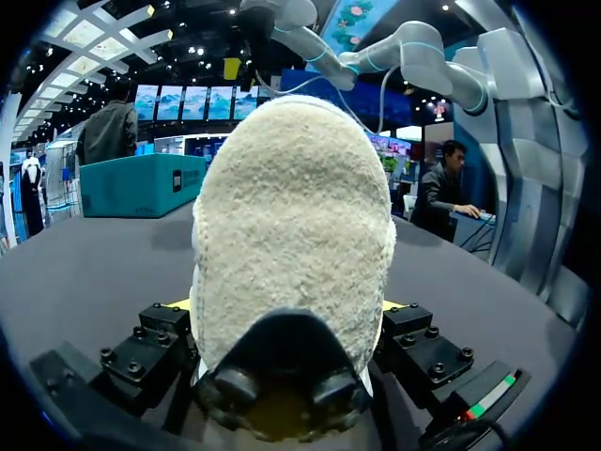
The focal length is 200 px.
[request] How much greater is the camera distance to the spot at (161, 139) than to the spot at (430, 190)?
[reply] 3.00 m
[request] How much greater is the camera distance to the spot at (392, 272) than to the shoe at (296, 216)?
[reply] 0.16 m
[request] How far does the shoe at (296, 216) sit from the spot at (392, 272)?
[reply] 0.21 m
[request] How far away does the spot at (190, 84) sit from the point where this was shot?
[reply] 3.83 m
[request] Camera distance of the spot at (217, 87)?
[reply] 4.09 m
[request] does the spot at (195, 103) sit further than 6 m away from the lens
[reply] No
